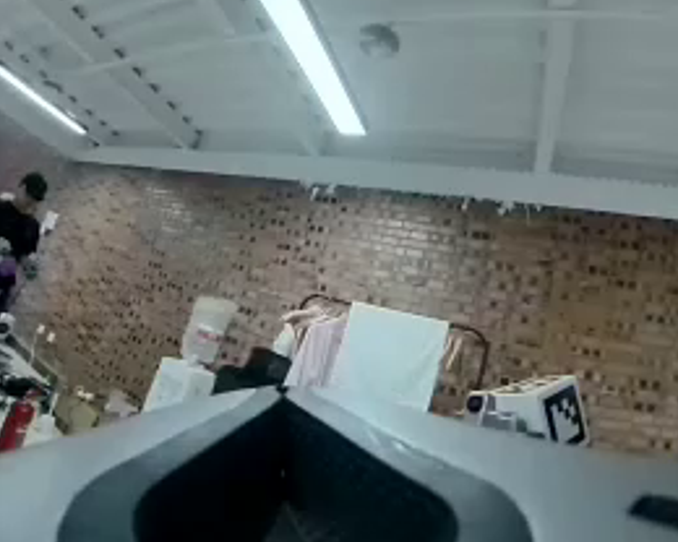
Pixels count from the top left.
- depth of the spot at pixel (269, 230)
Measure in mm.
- I'd estimate 3024 mm.
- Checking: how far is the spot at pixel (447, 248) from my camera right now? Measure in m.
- Approximately 2.556 m.
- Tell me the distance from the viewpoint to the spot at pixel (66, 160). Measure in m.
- About 4.447 m.
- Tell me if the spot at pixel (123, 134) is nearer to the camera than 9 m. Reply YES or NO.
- YES
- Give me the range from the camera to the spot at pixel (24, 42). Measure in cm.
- It's 263.9 cm away.
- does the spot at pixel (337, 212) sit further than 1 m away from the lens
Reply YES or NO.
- YES
